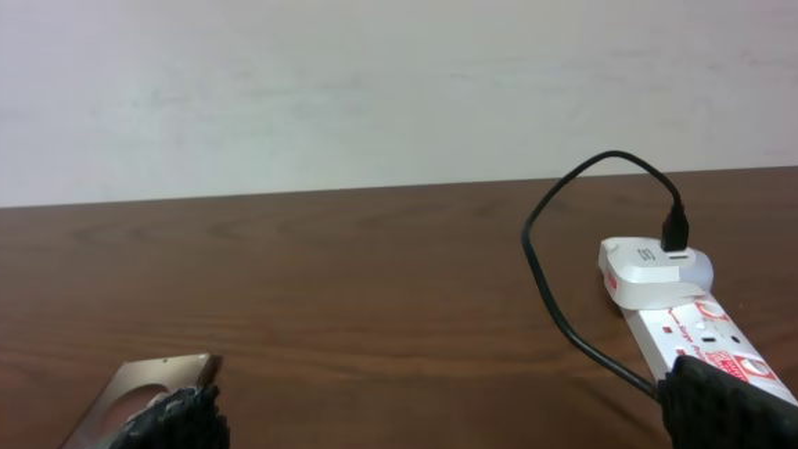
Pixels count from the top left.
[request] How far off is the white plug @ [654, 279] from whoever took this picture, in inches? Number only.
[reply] 12.3
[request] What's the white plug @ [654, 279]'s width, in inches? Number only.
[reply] 2.0
